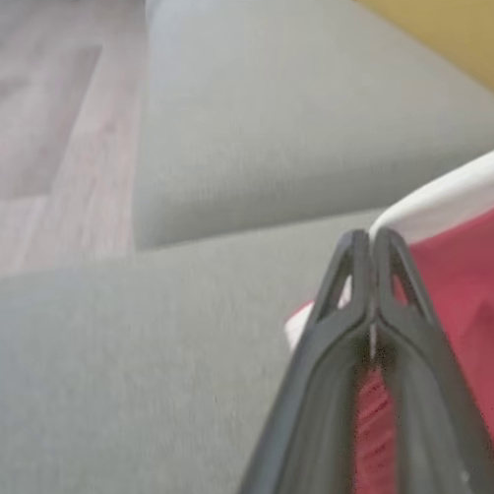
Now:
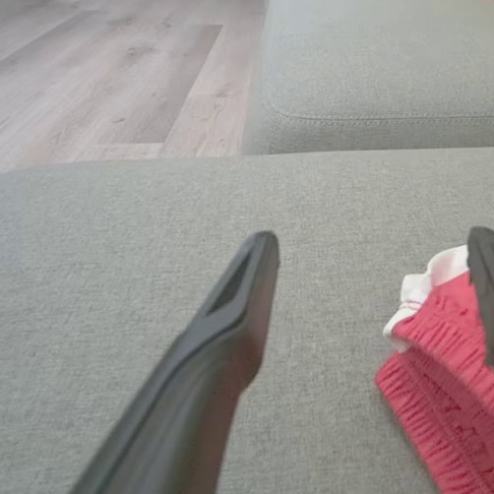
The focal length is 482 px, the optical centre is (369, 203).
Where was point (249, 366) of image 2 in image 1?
on the gripper
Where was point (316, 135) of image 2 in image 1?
[210, 207]
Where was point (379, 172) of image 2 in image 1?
[274, 270]
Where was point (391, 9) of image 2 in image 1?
[278, 42]
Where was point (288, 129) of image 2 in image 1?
[180, 203]
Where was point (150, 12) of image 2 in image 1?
[18, 36]
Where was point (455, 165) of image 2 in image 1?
hidden
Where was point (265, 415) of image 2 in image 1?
out of view
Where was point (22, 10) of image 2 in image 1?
out of view
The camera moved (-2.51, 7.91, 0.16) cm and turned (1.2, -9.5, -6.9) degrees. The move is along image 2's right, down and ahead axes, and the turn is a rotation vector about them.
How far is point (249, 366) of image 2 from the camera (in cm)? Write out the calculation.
Match in image 1: it moves with the camera, so can't triangulate
Depth by eye ≈ 8.2 cm
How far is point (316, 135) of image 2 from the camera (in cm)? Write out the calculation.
Match in image 1: (210, 207)
Lens distortion: small
Corrected for the turn = (210, 207) rotated by (-1.2, 9.5, 6.9) degrees = (295, 203)
Disparity in y = 203 − 135 = 68 px
Pixels from centre = 203 − 203 = 0 px
Depth = (focal length × move down − pixels from centre × move ahead) / disparity = (482 × 7.91 − 0 × 0.16) / 68 = (3812.62 − 0) / 68 = 3812.62 / 68 = 56.1 cm
